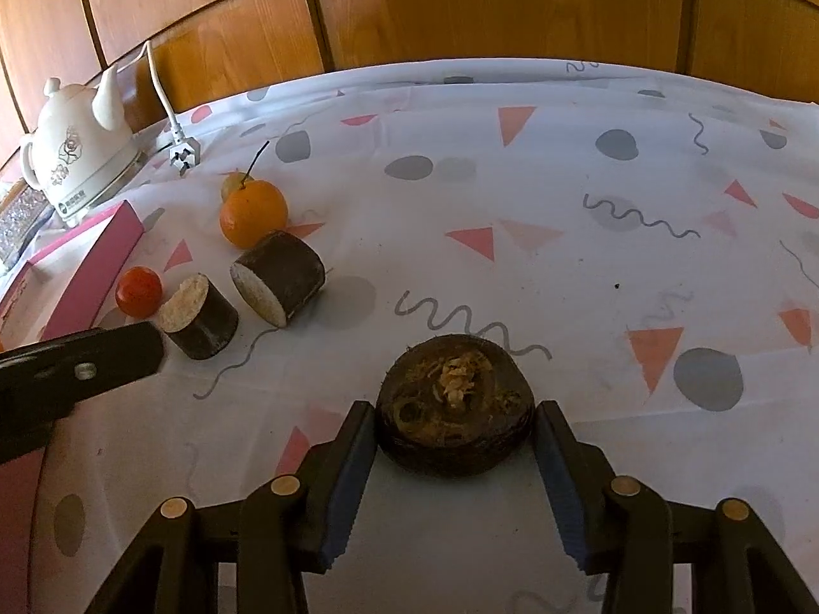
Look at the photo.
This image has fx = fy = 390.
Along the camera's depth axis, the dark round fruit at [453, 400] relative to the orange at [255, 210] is closer.
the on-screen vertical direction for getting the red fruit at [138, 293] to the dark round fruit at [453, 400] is down
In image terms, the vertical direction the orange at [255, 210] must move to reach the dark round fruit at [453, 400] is down.
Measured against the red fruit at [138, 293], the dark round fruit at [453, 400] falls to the right in the image.
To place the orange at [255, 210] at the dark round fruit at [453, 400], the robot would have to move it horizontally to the right in the image.
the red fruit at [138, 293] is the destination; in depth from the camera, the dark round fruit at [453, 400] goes farther
